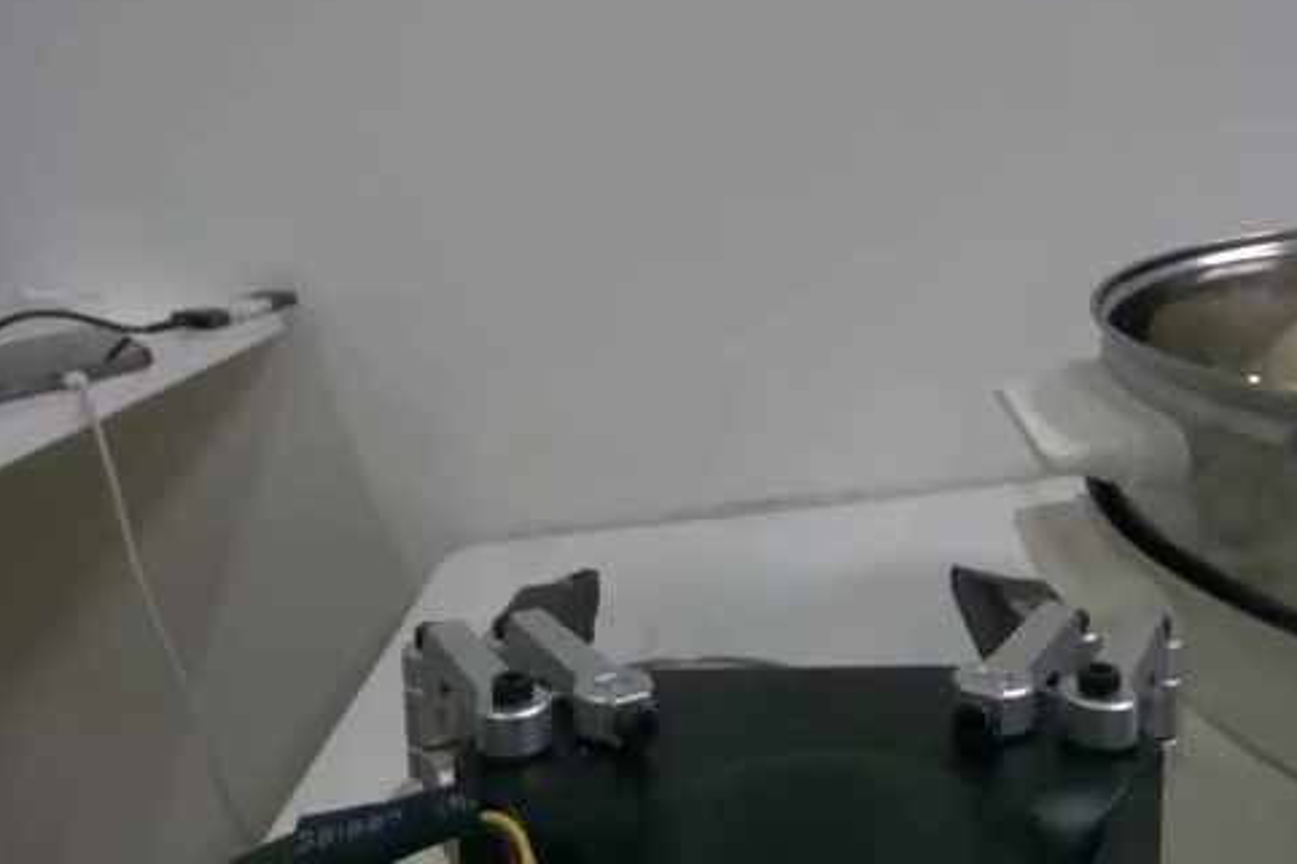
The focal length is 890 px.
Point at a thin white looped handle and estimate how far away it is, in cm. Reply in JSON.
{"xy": [1096, 432], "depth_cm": 29.8}
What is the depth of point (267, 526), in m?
0.743
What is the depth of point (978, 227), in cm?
65.2
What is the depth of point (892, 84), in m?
0.624
